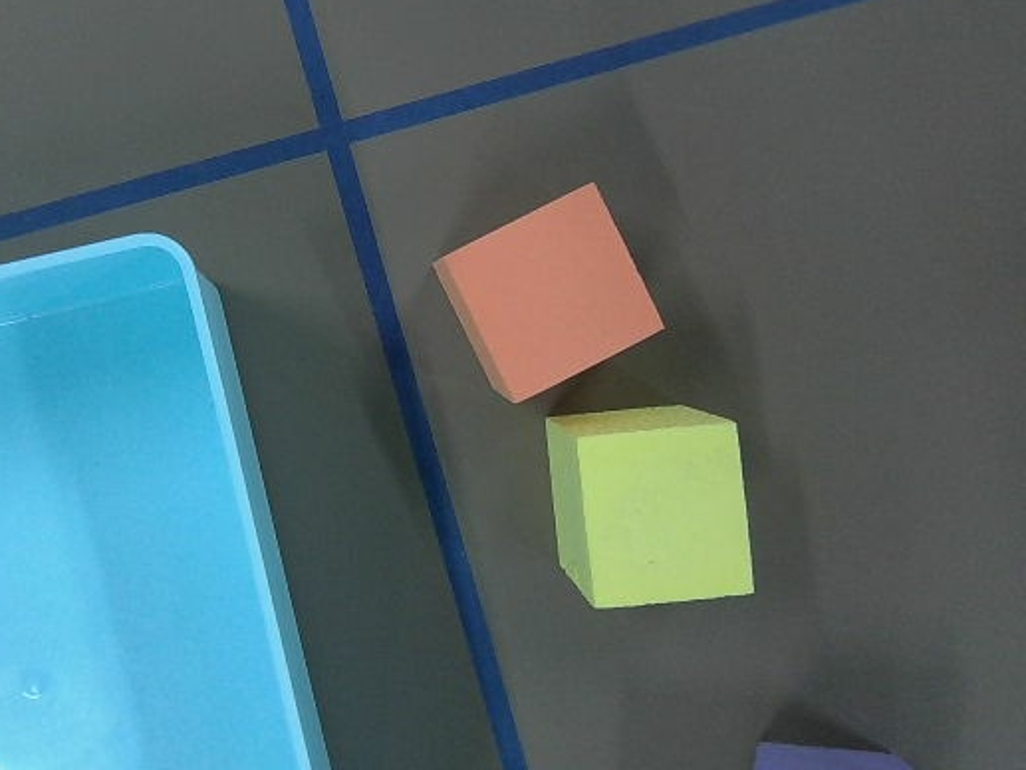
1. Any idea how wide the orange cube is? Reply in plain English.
The span of the orange cube from edge to edge is 66 millimeters.
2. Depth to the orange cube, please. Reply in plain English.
In this image, the depth of the orange cube is roughly 342 millimeters.
